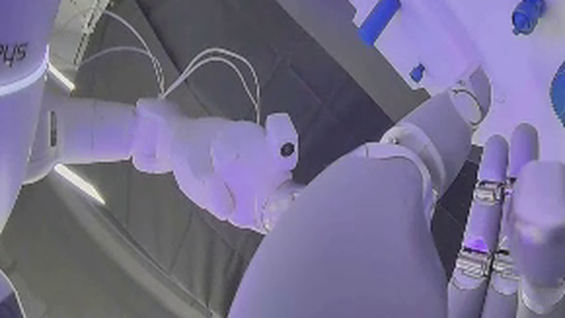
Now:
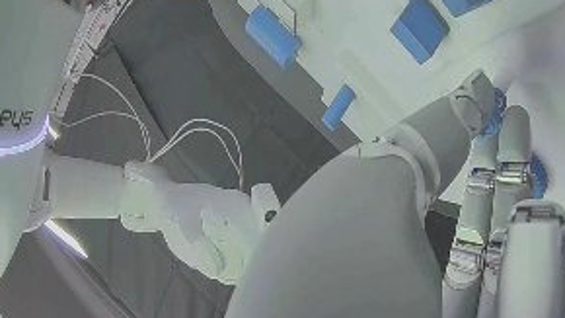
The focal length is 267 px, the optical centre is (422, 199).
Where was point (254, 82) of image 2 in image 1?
[275, 20]
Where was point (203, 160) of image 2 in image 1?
[217, 94]
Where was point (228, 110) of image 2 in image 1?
[249, 47]
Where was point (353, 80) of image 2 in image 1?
out of view
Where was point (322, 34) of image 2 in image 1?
out of view
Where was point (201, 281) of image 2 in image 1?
[218, 224]
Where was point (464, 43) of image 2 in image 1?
out of view
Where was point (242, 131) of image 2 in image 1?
[262, 69]
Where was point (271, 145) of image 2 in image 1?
[293, 84]
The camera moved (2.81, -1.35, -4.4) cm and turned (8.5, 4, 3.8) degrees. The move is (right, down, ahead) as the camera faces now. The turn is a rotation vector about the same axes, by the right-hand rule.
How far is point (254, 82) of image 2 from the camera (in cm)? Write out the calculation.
In image 1: (275, 20)
Lens distortion: too large to triangulate
Depth by eye: about 125.1 cm
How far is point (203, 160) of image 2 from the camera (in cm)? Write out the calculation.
In image 1: (217, 94)
Lens distortion: too large to triangulate
Depth by eye: about 107.4 cm
